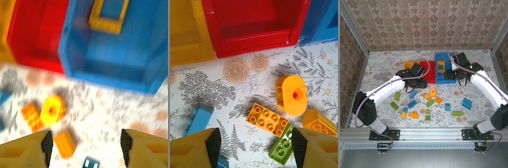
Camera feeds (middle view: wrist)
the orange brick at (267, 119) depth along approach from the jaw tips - 0.097 m
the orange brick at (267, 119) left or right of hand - right
